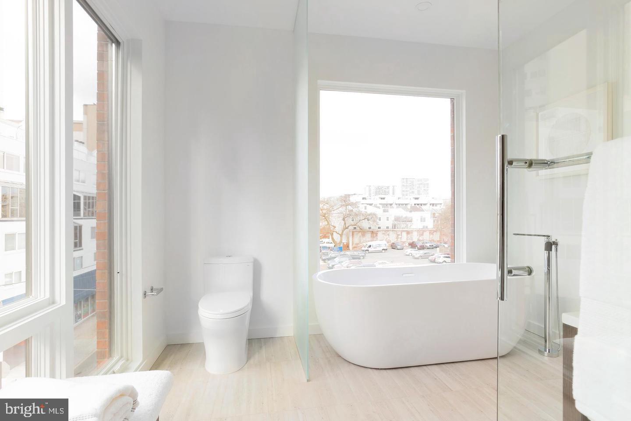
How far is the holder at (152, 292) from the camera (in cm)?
219.4
